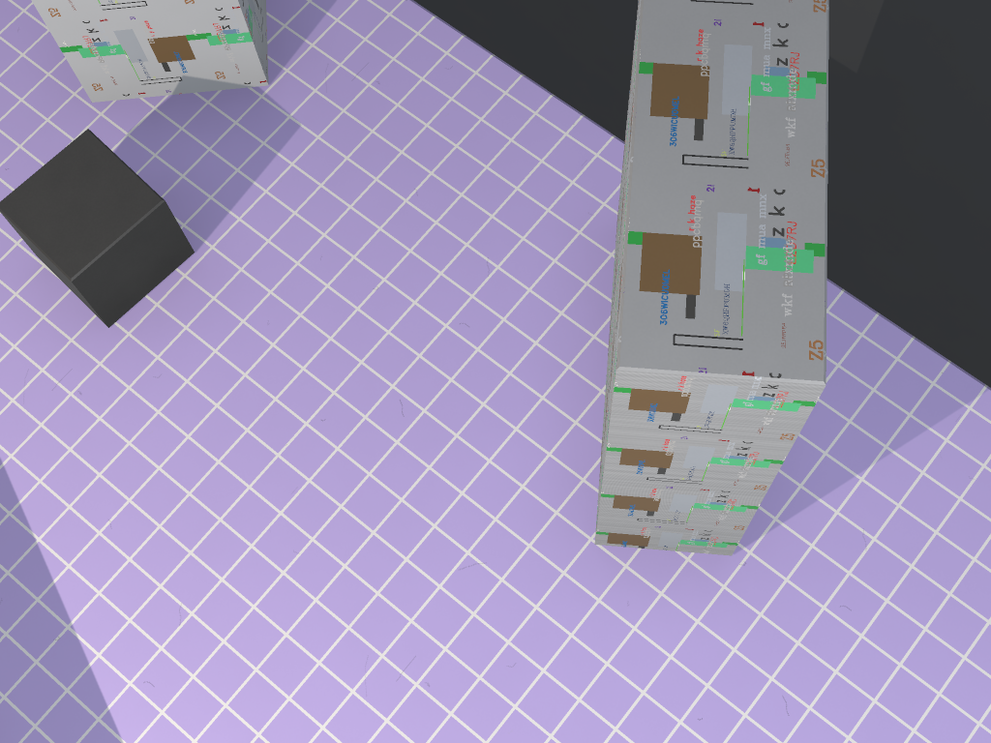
<question>Depth reading at the surface at (765, 74)?
A) 40.4 cm B) 76.7 cm</question>
<answer>A)</answer>
<question>what is distance of the surface at (790, 158) to the camera
A) 140.4 cm B) 20.9 cm C) 39.4 cm D) 74.4 cm</question>
<answer>C)</answer>
<question>what is distance of the surface at (665, 513) to the camera
A) 26.6 cm B) 97.9 cm C) 51.1 cm D) 187.8 cm</question>
<answer>C)</answer>
<question>What distance separates the box at (715, 269) from the camera?
A) 12.3 cm B) 38.2 cm C) 21.7 cm</question>
<answer>B)</answer>
<question>Camera distance of the block at (98, 226)?
A) 57.4 cm B) 13.0 cm C) 27.3 cm D) 6.2 cm</question>
<answer>A)</answer>
<question>How far is the block at (98, 226) away from the box at (715, 269)?
A) 6.3 cm B) 30.3 cm C) 13.8 cm</question>
<answer>B)</answer>
